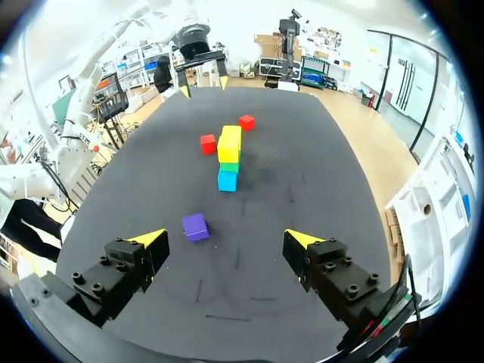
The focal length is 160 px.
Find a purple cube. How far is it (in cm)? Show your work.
Position in the image: (195, 227)
Endpoints: (192, 215), (200, 240)
Span in the image = sqrt((200 - 192)^2 + (240 - 215)^2) = 26 px
Physical span ≈ 3.7 cm
Distance = focal length * physical span / span in the image = 160 * 3.7 / 26 = 22.8 cm
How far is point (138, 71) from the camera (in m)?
2.684
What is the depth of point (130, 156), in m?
0.371
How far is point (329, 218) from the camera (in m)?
0.231
